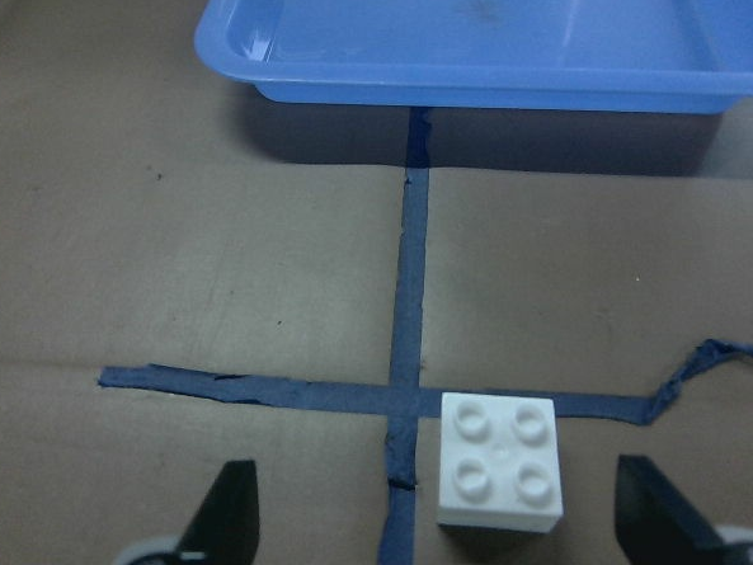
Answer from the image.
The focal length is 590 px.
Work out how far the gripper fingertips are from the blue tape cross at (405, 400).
3.6 cm

